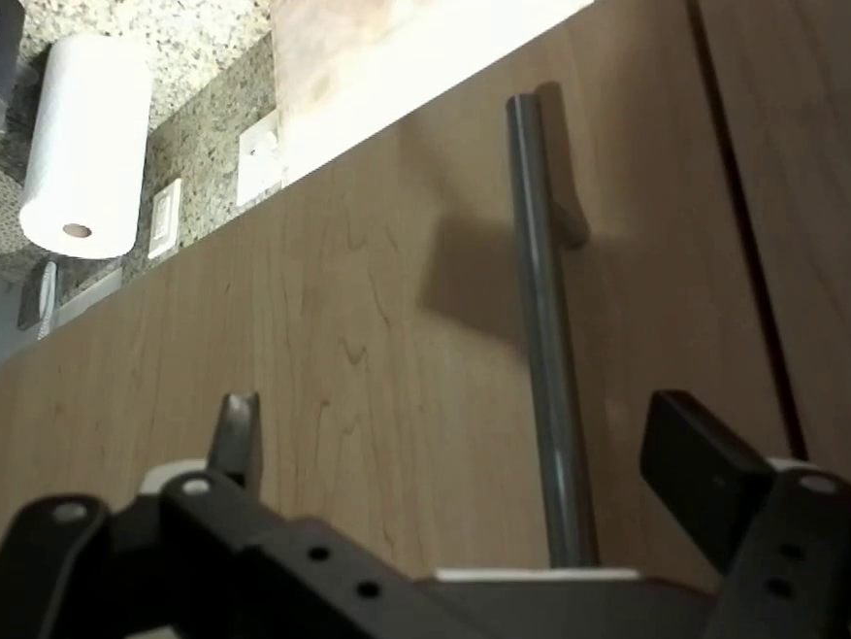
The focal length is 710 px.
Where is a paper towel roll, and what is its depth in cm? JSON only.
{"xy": [89, 142], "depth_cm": 98.8}
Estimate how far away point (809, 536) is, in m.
0.097
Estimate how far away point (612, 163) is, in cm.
23.1
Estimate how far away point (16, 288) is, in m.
1.588
